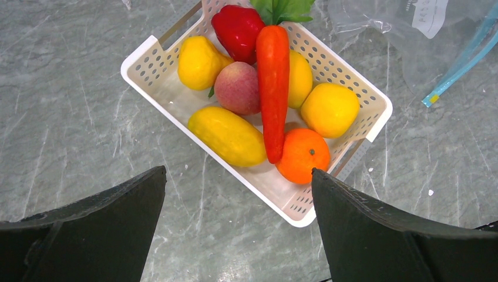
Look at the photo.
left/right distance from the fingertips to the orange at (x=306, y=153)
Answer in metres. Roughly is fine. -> 0.08 m to the right
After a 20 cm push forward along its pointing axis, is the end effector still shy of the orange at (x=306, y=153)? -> nope
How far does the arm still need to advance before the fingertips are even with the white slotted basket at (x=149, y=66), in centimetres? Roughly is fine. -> approx. 21 cm
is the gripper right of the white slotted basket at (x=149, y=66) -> yep
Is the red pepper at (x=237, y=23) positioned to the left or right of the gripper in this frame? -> left
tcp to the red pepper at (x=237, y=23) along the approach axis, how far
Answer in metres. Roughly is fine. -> approx. 0.26 m
